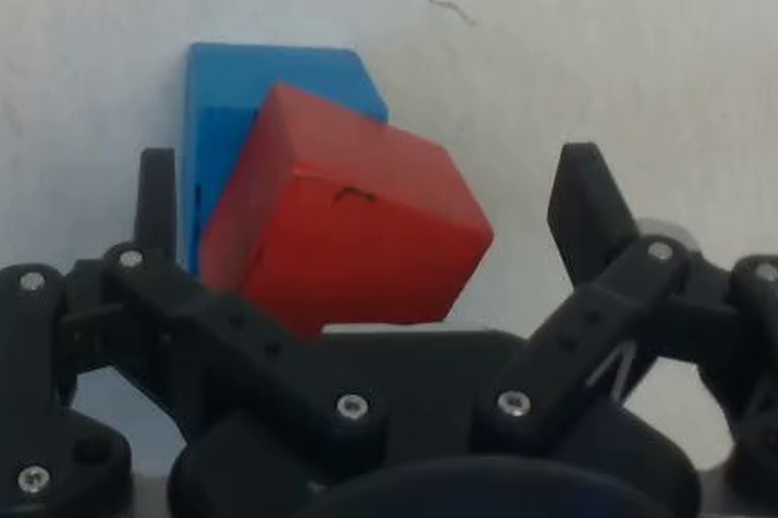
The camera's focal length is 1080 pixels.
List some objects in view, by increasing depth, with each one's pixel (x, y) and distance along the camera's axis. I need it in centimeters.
1. red block: [329, 213], 21.9 cm
2. blue block: [227, 86], 28.1 cm

